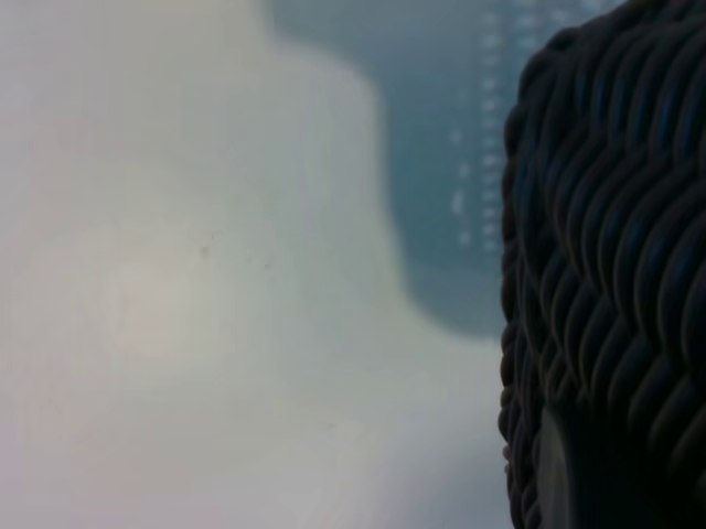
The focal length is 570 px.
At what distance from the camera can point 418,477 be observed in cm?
25.1

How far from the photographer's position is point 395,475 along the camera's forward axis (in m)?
0.247

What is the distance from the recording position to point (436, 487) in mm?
255
